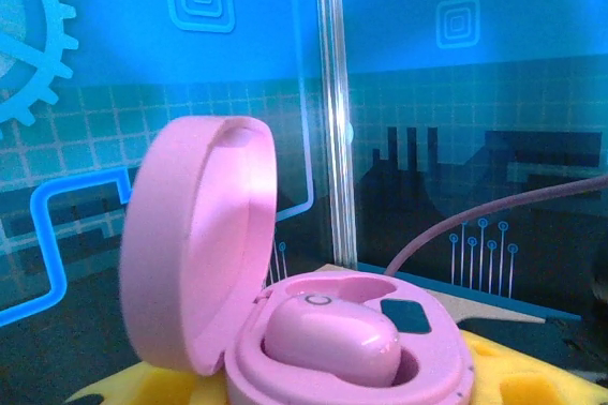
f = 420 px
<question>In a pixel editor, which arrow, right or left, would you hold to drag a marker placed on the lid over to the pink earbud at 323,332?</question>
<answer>right</answer>
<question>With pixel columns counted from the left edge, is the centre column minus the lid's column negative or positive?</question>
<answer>positive</answer>
